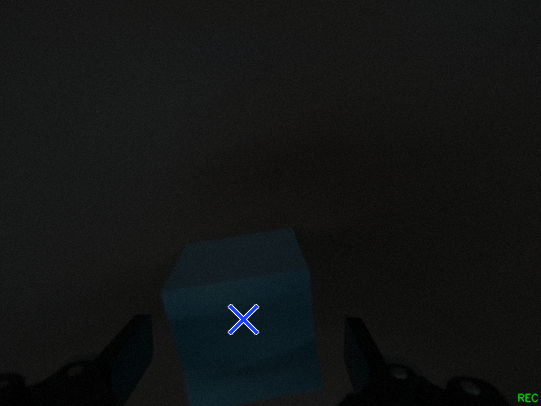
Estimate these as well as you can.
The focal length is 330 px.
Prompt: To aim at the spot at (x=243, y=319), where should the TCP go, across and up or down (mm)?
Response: left: 1 mm, then up: 16 mm

